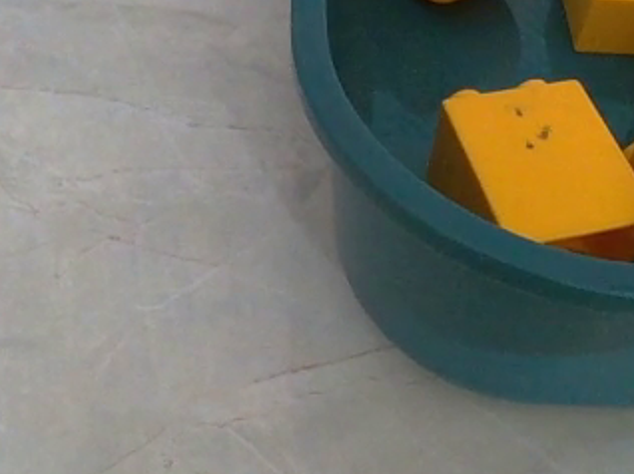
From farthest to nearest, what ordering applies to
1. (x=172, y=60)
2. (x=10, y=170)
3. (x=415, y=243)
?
1. (x=172, y=60)
2. (x=10, y=170)
3. (x=415, y=243)

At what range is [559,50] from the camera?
0.711 feet

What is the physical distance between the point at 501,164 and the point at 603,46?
0.088 meters

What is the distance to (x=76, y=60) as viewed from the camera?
0.693 feet

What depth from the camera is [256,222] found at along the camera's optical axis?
0.183 m

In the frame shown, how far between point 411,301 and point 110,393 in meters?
0.064

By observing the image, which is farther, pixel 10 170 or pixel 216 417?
pixel 10 170

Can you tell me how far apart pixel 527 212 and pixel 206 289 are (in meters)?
0.071

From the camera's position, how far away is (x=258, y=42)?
0.713 feet

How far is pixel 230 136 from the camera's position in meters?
0.197

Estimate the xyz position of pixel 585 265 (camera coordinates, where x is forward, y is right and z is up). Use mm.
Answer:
(98, 34, -4)

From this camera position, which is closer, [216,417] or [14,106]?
[216,417]

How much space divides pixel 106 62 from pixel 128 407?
9.9 cm

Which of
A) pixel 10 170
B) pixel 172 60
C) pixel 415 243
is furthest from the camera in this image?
pixel 172 60

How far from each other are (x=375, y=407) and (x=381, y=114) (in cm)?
7.7

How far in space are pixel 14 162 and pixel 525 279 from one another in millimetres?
136

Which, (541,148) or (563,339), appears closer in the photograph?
(563,339)

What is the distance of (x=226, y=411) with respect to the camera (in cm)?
15.6

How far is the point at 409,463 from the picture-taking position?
0.494 ft

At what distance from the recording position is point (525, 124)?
6.16 inches

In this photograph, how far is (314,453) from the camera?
15.2 cm

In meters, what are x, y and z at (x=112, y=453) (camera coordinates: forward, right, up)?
(0.151, -0.038, -0.041)

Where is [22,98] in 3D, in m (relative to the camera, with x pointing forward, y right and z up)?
(0.203, -0.074, 0.035)
